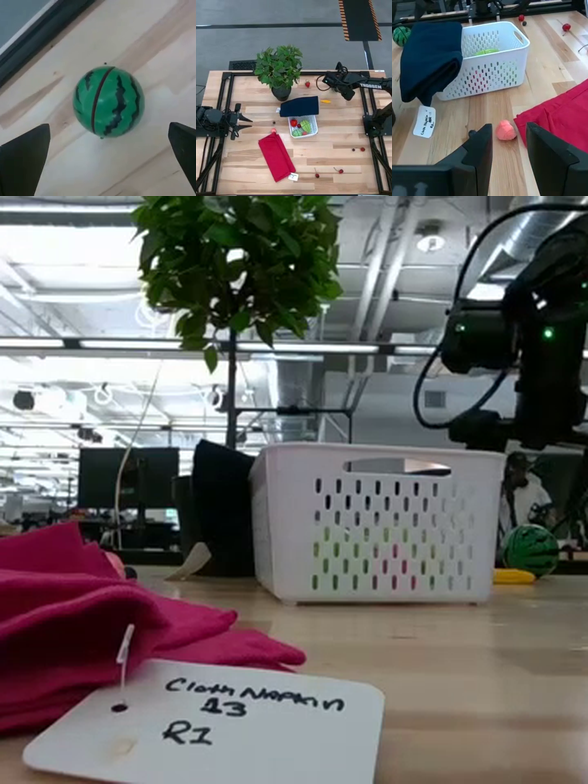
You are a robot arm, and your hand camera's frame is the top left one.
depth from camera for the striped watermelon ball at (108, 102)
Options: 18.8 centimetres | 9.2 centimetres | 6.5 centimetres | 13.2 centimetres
13.2 centimetres
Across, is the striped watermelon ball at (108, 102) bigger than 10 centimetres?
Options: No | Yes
No
